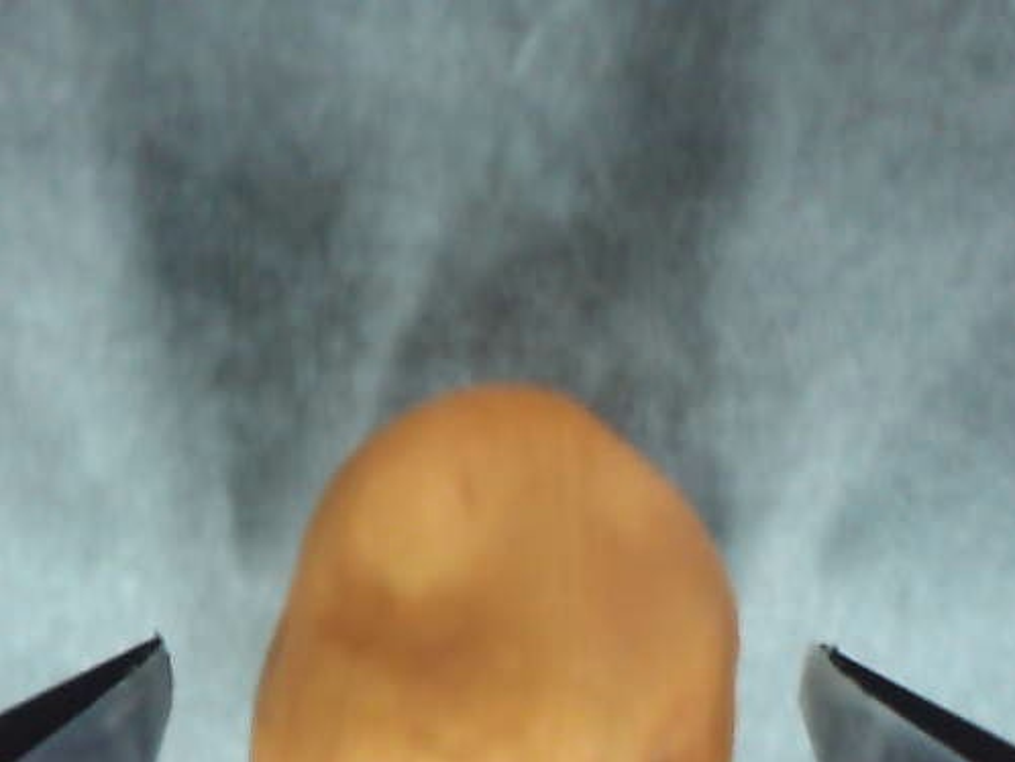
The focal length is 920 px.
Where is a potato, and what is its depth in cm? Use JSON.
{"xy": [494, 683], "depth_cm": 9.3}
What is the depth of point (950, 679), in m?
0.161
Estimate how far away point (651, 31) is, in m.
0.115
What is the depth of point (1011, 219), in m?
0.126
